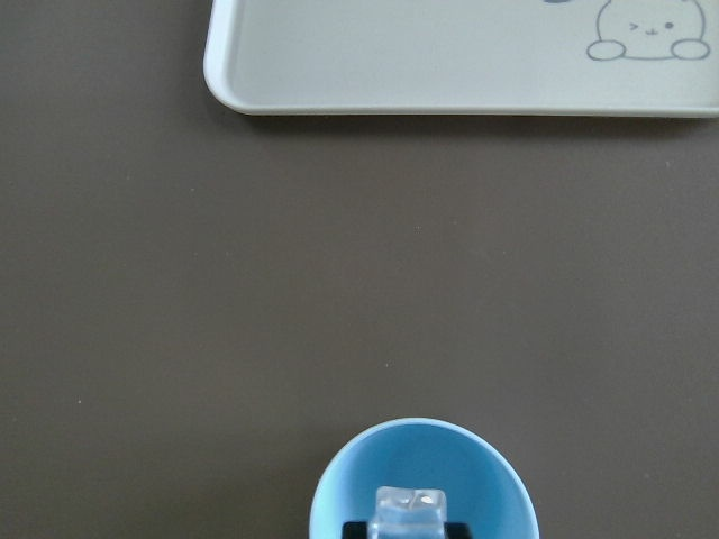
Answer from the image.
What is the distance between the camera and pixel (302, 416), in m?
Around 0.273 m
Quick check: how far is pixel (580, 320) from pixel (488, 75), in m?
Around 0.142 m
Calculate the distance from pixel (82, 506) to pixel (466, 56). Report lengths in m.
Around 0.330 m
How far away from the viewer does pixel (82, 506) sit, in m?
Around 0.286 m
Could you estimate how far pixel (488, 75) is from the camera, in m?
Around 0.288 m
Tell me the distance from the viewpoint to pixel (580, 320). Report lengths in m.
Around 0.257 m
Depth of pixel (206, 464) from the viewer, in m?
Around 0.278 m
